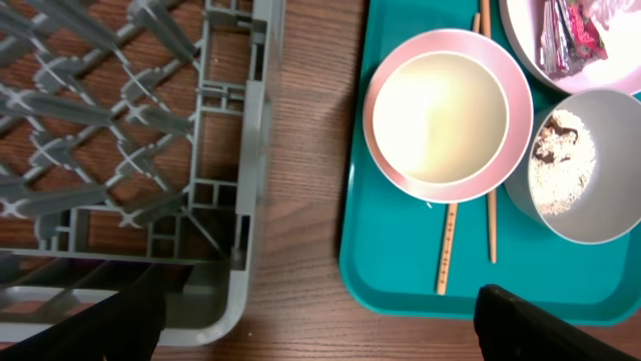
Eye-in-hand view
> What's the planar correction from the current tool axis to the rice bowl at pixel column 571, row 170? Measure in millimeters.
right by 224 mm / down by 46 mm
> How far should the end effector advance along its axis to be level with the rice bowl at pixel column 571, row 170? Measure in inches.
7.6 in
